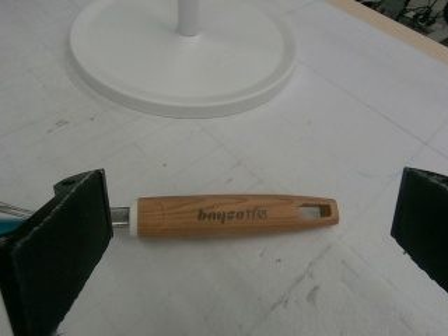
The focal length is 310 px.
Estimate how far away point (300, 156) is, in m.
0.22
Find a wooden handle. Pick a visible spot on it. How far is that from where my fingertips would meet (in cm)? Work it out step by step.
Where the fingertips would meet: at (242, 185), depth ~ 11.2 cm
Wooden handle: at (233, 214), depth ~ 16.4 cm
Ahead = object depth - fingertip depth = 16.4 - 11.2 = 5.2 cm
Right of the fingertips ~ -0.1 cm
Down from the fingertips ~ 1.9 cm
Distance = sqrt(ahead**2 + right**2 + down**2) = sqrt(5.2**2 + (-0.1)**2 + 1.9**2) = 5.5 cm
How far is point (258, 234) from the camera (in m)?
0.18
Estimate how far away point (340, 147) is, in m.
0.23
